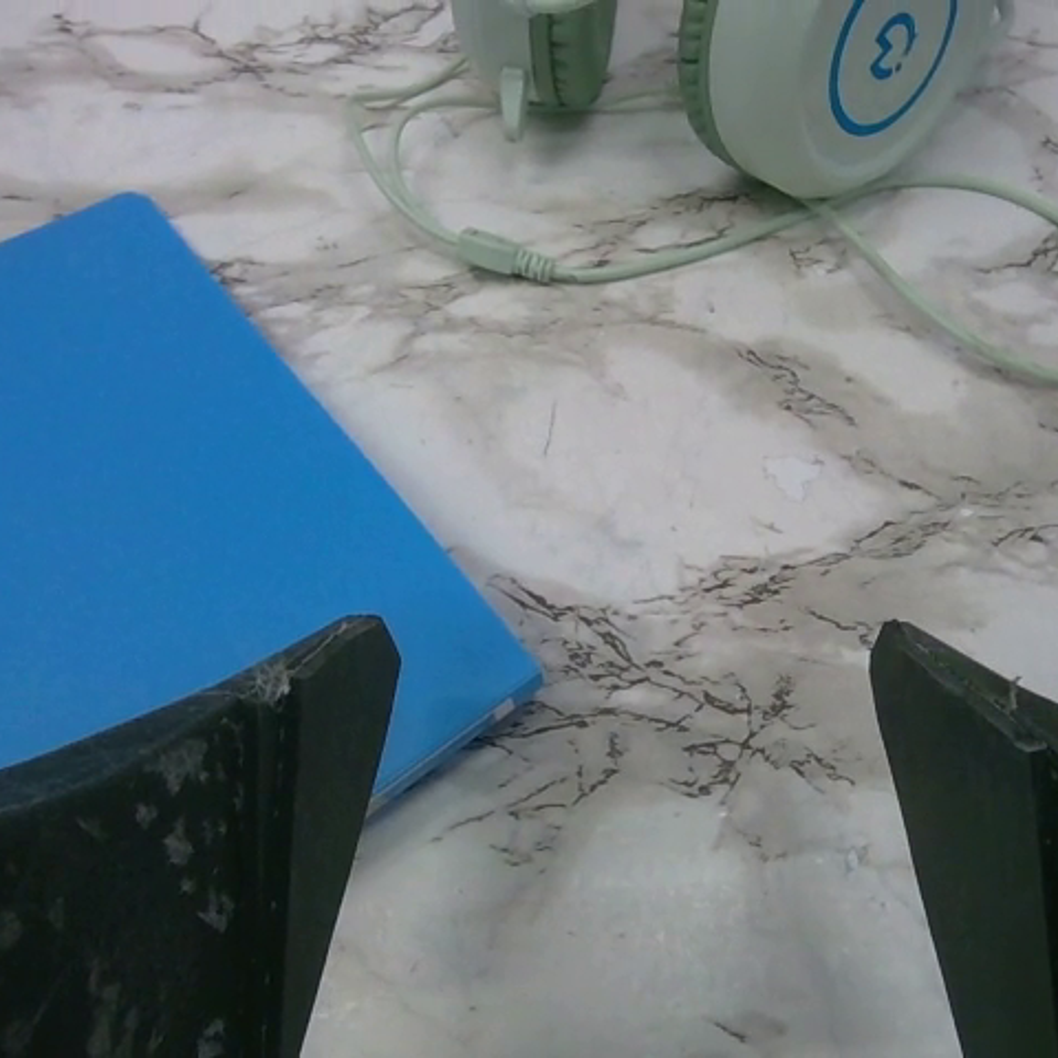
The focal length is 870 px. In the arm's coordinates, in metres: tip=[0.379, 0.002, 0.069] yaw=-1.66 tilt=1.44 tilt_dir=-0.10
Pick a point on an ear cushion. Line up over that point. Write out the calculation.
Ear cushion: at (569, 42)
Spot straight below the gripper: (616, 758)
Error right in the image ≈ -0.018 m
Error up in the image ≈ 0.209 m
Image right, in the arm's axes = (cos(yaw), sin(yaw)) = (cos(-1.66), sin(-1.66)) = (-0.089, -0.996)
Image up, in the arm's axes = (-sin(yaw), cos(yaw)) = (0.996, -0.089)
Move = error right * image right + error up * image up = -0.018 * (-0.089, -0.996) + 0.209 * (0.996, -0.089) = (0.210, -0.001) m
New position = tip + move = (0.379, 0.002) + (0.210, -0.001) = (0.589, 0.001) m
Length of the move = sqrt(0.210^2 + (-0.001)^2) = 0.210 m
Lined up already (within 0.02 m)? 0.210 >= 0.02, so no
